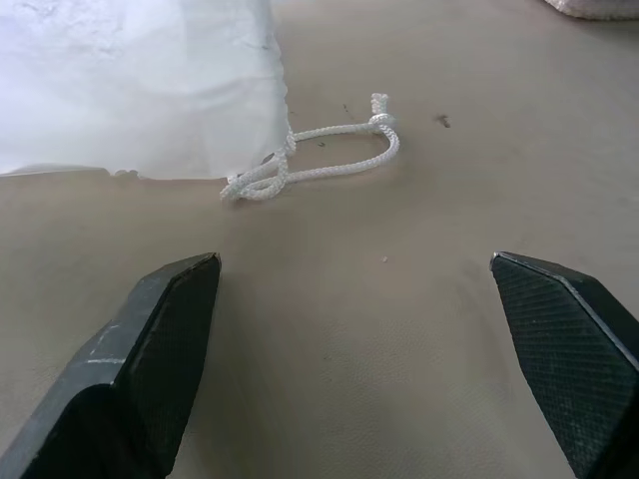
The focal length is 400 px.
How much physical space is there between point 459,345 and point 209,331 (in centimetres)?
6.1

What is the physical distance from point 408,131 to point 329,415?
110mm

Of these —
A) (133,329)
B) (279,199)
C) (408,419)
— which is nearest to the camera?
(133,329)

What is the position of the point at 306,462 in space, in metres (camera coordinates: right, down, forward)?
(-0.003, 0.045, 0.079)

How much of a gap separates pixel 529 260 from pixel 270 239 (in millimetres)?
68

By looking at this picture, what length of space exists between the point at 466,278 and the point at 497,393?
0.104 feet

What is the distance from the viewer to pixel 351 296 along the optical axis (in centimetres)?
10.6

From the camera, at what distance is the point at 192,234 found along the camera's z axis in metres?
0.113

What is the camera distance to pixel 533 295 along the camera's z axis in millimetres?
82

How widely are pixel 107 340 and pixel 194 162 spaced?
66 millimetres

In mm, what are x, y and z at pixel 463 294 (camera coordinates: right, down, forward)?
(40, 15, 108)

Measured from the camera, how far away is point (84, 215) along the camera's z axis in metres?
0.113

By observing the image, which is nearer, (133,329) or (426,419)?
(133,329)

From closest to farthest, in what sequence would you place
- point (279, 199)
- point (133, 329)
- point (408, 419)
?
point (133, 329) < point (408, 419) < point (279, 199)

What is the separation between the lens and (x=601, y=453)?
6.3 cm

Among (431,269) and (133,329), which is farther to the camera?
(431,269)

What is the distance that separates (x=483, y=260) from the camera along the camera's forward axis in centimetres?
11.5

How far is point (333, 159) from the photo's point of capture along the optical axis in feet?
0.451

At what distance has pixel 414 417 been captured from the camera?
0.289ft

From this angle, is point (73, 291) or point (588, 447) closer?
point (588, 447)

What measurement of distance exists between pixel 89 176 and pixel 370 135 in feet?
0.317

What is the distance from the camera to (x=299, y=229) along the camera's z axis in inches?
4.69

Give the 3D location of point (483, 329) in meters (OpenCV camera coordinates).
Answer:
(0.043, 0.023, 0.102)
